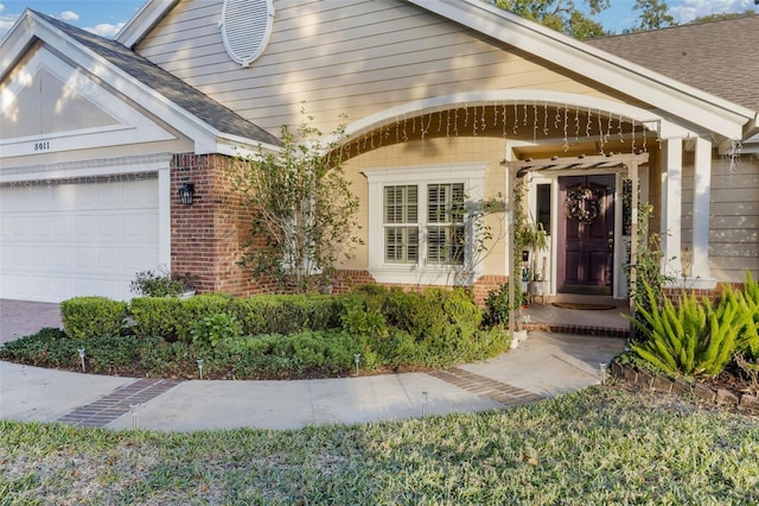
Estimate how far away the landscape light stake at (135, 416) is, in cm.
391.0
